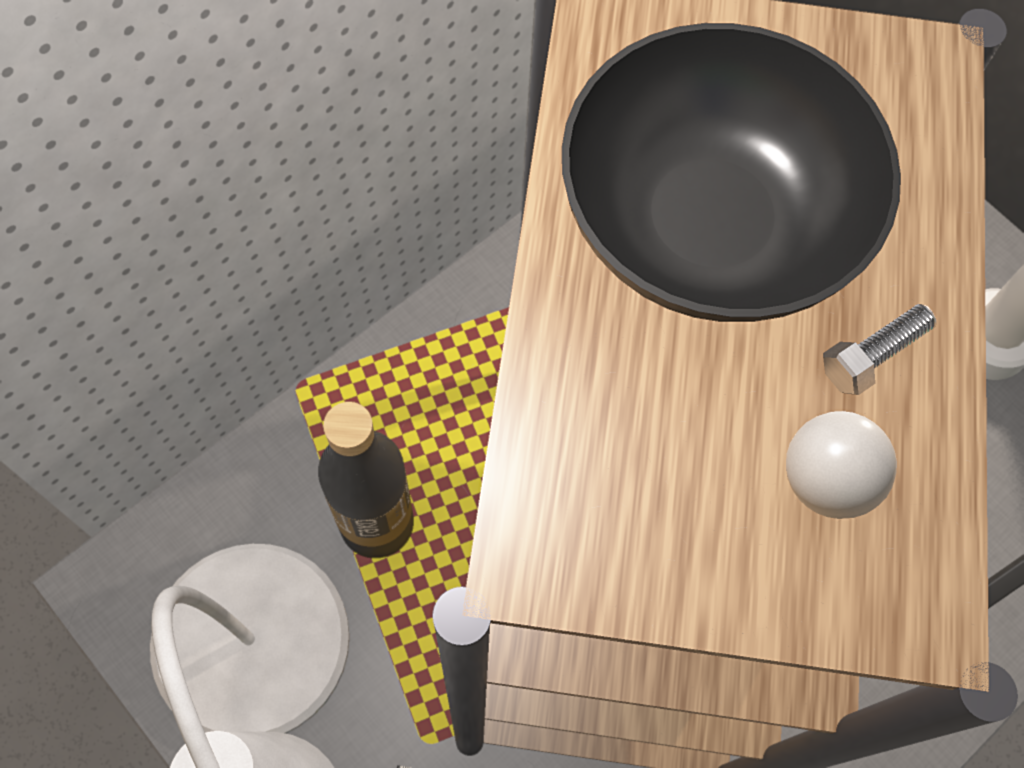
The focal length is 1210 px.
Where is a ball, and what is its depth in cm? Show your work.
Location: (841, 465)
Endpoints: (786, 465), (896, 465)
Apparent size = 896 - 786 = 110 px
Actual size: about 3.9 cm
Depth = focal length * actual size / apparent size = 1210 * 3.9 / 110 = 42.9 cm
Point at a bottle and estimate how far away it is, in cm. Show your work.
Location: (365, 483)
Endpoints: (321, 488), (405, 471)
Apparent size = sqrt((405 - 321)^2 + (488 - 471)^2) = 86 px
Actual size: about 5.8 cm
Depth = focal length * actual size / apparent size = 1210 * 5.8 / 86 = 81.6 cm
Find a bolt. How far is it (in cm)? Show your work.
Location: (874, 350)
Endpoints: (831, 380), (932, 312)
Apparent size = sqrt((932 - 831)^2 + (380 - 312)^2) = 122 px
Actual size: about 4.9 cm
Depth = focal length * actual size / apparent size = 1210 * 4.9 / 122 = 48.6 cm
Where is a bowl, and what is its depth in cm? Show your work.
Location: (730, 172)
Endpoints: (562, 172), (900, 172)
Apparent size = 900 - 562 = 338 px
Actual size: about 13.2 cm
Depth = focal length * actual size / apparent size = 1210 * 13.2 / 338 = 47.3 cm
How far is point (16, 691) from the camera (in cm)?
175.8
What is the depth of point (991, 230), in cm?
107.9
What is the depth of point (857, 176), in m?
0.490
